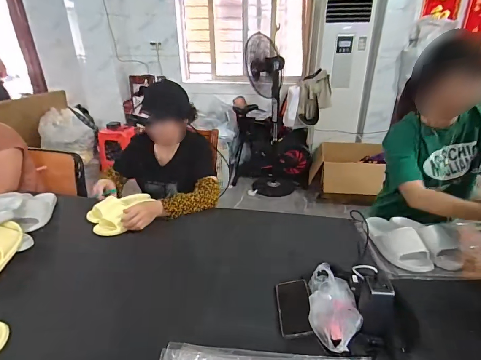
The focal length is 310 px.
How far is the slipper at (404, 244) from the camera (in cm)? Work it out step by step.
Edges: (366, 218), (433, 269)
Real size across the line of sight ≈ 24.3 cm
Size in the image = √((433 - 366)² + (269 - 218)²) = 84 px
Depth = focal length × real size / size in the image = 310 × 24.3 / 84 = 89.7 cm
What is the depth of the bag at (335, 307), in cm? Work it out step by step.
Edges: (316, 267), (348, 351)
Real size across the line of sight ≈ 19.2 cm
Size in the image = √((348 - 316)² + (351 - 267)²) = 90 px
Depth = focal length × real size / size in the image = 310 × 19.2 / 90 = 66.1 cm
